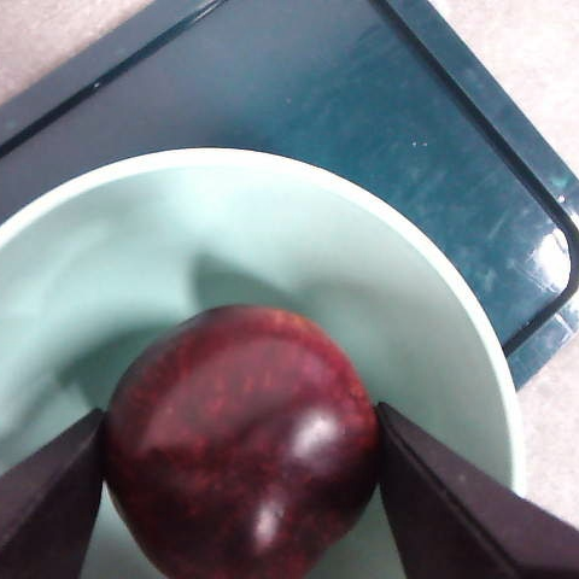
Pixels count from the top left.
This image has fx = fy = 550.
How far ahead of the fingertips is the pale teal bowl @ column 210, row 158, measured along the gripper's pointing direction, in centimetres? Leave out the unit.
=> 1.0
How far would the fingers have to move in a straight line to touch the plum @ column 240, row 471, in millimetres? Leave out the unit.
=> 30
